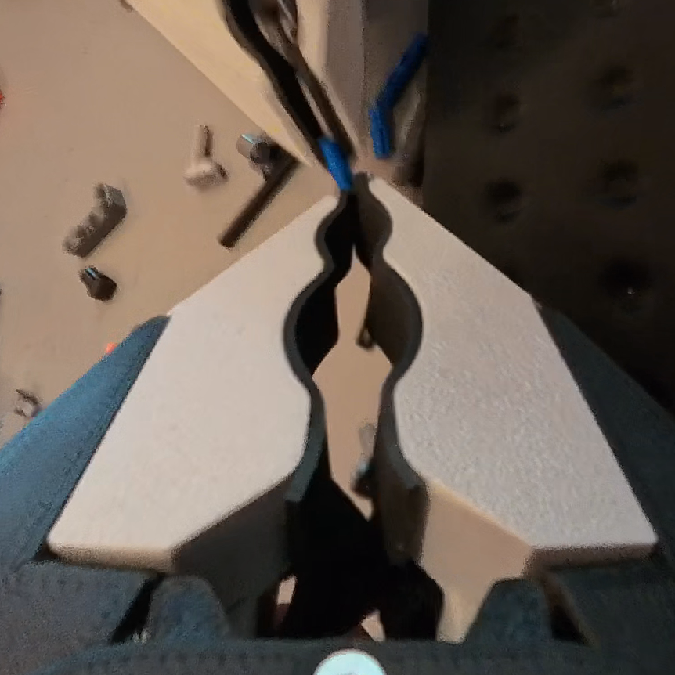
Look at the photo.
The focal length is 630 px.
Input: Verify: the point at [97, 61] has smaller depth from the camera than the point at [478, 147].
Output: No.
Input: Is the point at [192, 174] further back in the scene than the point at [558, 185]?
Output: Yes.
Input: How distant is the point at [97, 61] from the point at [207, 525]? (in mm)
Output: ~279 millimetres.
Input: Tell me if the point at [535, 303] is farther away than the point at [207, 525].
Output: Yes.
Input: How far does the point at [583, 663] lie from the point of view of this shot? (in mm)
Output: ~54 millimetres.
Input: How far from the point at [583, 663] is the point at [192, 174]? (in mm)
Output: ~195 millimetres.
